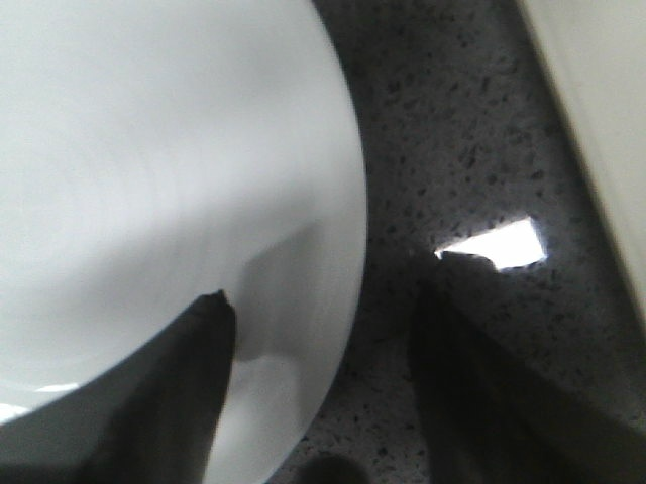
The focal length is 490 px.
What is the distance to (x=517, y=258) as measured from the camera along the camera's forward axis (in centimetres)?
11.7

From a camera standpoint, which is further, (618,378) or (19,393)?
(19,393)

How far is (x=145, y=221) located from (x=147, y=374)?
5.5 cm

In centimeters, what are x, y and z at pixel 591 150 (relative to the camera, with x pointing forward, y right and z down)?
(11.2, 6.0, -1.5)

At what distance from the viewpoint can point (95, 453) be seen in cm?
6.2

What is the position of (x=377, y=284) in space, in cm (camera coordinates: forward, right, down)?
(12.2, 1.3, 1.6)

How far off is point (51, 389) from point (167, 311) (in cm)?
4.0

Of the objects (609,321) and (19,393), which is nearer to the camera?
(609,321)

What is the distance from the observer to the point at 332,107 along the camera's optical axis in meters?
0.117

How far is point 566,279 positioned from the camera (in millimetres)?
116

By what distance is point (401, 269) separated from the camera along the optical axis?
0.121 m

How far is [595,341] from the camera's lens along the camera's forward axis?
4.56 inches

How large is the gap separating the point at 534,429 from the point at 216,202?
85 millimetres

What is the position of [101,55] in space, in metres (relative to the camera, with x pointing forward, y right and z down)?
(0.126, -0.056, -0.041)

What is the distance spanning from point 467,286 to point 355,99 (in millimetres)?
53

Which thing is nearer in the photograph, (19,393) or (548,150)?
(548,150)

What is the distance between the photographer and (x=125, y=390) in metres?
0.077

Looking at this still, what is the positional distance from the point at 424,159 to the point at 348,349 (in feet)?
0.166

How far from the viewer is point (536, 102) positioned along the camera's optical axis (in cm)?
11.4

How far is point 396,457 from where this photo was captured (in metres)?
0.124

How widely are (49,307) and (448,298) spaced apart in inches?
4.11
